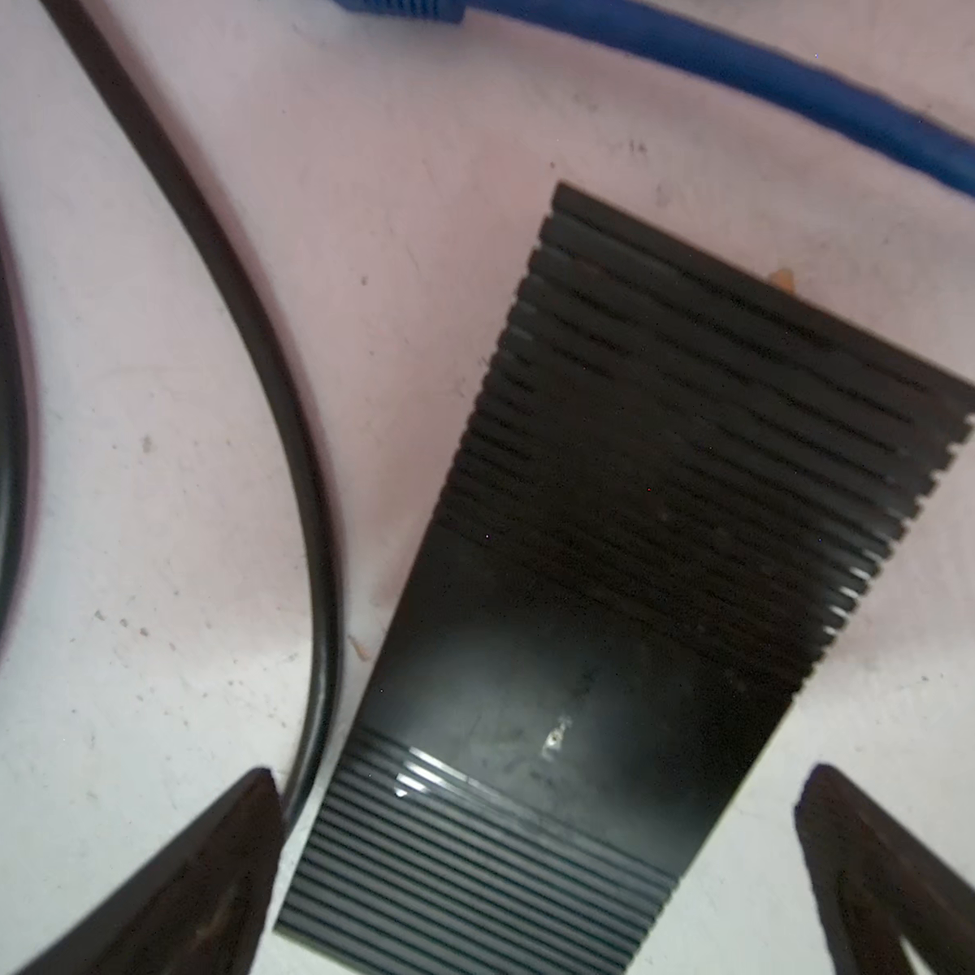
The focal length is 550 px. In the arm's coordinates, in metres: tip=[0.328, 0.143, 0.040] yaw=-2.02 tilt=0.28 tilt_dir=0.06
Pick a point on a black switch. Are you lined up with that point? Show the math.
Black switch: at (626, 550)
Going straight down, the gripper lands at: (528, 783)
Gap right in the picture ≈ 0.015 m
Gap up in the picture ≈ 0.042 m
Picture right, in the arm's axes = (cos(yaw), sin(yaw)) = (cos(-2.02), sin(-2.02)) = (-0.434, -0.901)
Picture up, in the arm's axes = (-sin(yaw), cos(yaw)) = (0.901, -0.434)
Move = gap right × picture right + gap up × picture up = 0.015 × (-0.434, -0.901) + 0.042 × (0.901, -0.434) = (0.031, -0.032) m
Target = tip + move = (0.328, 0.143) + (0.031, -0.032) = (0.359, 0.111) m
Length of the move = √(0.031² + (-0.032)²) = 0.045 m
Lined up (within 0.02 m)? 0.045 ≥ 0.02, so no
